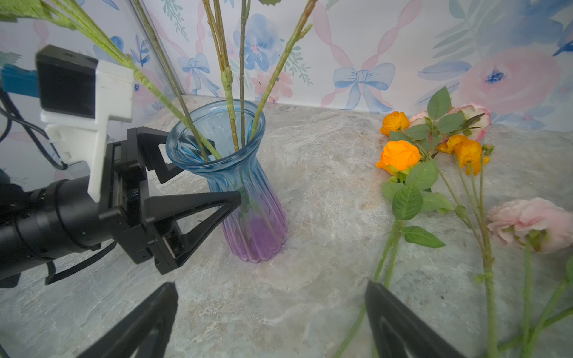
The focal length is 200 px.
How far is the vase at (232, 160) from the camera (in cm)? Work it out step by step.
Actual span ≈ 22.3 cm
Endpoints: (198, 108), (285, 240)
Span in the image = √((285 - 198)² + (240 - 108)²) = 158 px
Depth = focal length × actual span / span in the image = 200 × 22.3 / 158 = 28.2 cm
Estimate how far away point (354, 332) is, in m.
0.257
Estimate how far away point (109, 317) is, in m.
0.316
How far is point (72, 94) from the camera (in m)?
0.122
